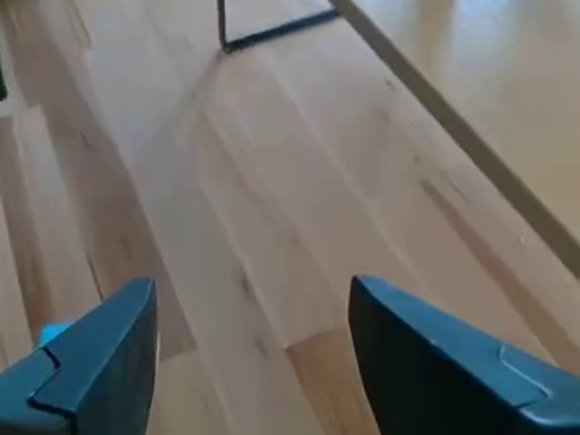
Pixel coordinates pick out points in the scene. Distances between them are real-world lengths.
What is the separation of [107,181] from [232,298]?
0.400ft

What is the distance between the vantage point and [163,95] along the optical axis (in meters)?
0.41

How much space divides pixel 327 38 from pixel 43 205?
264 mm

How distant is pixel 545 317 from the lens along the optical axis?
1.098 feet

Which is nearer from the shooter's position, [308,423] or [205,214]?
[308,423]

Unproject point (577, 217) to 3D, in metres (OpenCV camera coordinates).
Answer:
(0.093, 0.000, 0.195)

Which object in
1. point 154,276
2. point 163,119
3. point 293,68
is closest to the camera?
point 154,276

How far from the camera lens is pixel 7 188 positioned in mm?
353

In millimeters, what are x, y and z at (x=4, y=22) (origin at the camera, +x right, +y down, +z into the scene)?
(-251, -172, 445)

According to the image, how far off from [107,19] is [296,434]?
368mm

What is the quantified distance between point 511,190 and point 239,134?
0.23m

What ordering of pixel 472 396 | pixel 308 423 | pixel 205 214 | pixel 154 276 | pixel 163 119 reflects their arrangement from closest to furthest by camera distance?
pixel 472 396 → pixel 308 423 → pixel 154 276 → pixel 205 214 → pixel 163 119

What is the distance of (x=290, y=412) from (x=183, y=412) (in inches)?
2.21

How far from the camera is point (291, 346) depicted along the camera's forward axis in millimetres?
312

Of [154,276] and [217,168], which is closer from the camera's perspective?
[154,276]

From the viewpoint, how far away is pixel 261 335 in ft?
1.03

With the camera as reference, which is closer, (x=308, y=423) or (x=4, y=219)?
(x=308, y=423)

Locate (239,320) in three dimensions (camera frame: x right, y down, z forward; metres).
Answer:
(-0.030, 0.059, 0.317)

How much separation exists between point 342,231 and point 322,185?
3.7 cm

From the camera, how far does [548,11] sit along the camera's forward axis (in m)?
0.25

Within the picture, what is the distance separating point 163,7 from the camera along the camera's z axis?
1.535 ft

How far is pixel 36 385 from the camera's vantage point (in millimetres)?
60

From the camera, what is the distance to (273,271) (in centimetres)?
33.6
